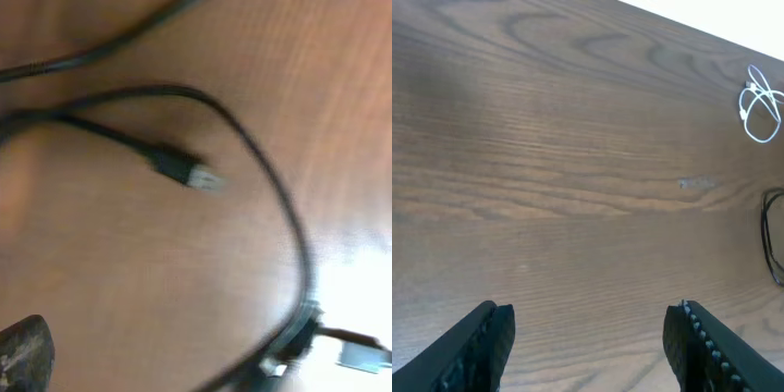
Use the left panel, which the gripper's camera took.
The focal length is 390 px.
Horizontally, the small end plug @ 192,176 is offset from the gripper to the left.
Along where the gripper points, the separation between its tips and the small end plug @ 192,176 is 11.1 centimetres.
